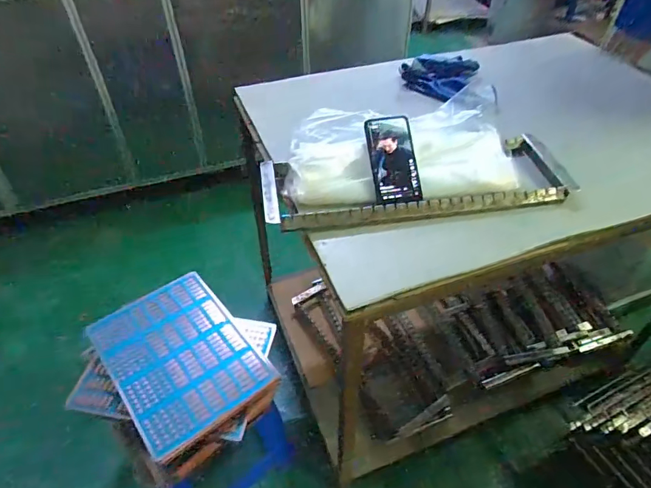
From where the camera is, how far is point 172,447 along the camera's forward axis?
2.364 ft

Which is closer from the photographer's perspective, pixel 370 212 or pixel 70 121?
pixel 370 212

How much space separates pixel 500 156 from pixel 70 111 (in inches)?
62.28

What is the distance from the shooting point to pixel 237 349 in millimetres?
857

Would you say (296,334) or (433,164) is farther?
(296,334)

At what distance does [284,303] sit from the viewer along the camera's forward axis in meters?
1.462

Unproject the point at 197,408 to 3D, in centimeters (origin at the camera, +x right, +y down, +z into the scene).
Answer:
(-22.4, 28.8, 76.9)

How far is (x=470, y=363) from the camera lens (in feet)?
2.095

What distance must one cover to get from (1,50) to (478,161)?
161.8 centimetres

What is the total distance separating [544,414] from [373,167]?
1.483 ft

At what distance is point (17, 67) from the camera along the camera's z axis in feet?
5.023

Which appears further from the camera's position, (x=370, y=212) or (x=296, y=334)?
(x=296, y=334)

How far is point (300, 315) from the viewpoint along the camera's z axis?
1425 millimetres

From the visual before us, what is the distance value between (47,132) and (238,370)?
4.547 feet

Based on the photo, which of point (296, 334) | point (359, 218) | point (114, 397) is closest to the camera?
point (359, 218)

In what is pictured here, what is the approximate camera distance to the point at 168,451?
2.351 feet

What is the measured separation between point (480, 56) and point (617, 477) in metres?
1.249

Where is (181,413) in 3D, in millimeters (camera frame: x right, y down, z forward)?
(-249, 293, 762)

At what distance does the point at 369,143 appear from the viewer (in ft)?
2.550

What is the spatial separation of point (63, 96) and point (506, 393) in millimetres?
1758

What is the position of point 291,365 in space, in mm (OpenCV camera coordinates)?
(-106, 382, 1388)

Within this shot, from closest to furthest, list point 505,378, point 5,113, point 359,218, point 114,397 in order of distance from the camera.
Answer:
point 505,378 < point 359,218 < point 114,397 < point 5,113

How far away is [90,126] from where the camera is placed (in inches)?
67.02
